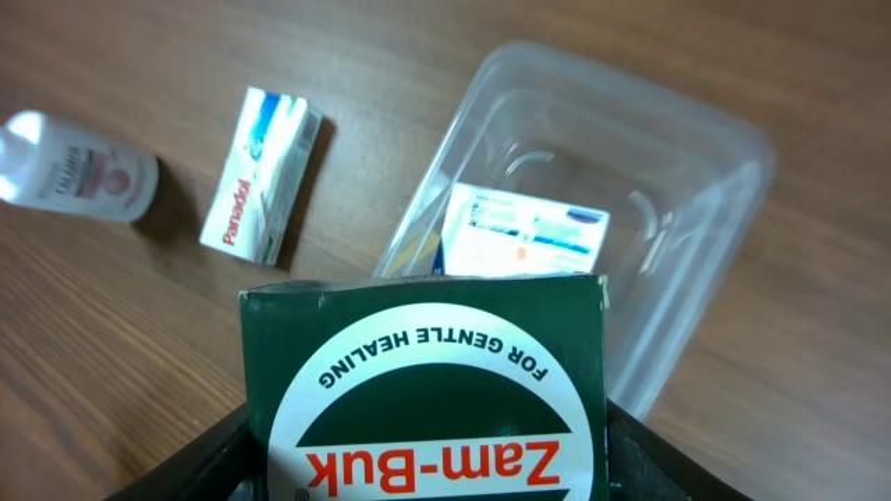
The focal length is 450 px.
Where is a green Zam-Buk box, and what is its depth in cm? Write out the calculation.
Pixel: (428, 394)
Edges: (246, 392), (603, 387)
Apparent size = √((603 − 246)² + (392 − 387)²) = 357 px
True size ≈ 6.2 cm
Depth = focal length × true size ÷ apparent size = 450 × 6.2 ÷ 357 = 7.8 cm
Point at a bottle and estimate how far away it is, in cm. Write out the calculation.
Pixel: (73, 173)
Edges: (69, 214), (83, 130)
Apparent size = √((83 − 69)² + (214 − 130)²) = 85 px
True size ≈ 6.0 cm
Depth = focal length × true size ÷ apparent size = 450 × 6.0 ÷ 85 = 31.8 cm
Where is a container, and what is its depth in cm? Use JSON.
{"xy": [574, 134], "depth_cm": 29.9}
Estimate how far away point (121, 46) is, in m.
0.394
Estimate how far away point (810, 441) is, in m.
0.255
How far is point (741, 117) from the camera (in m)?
0.278
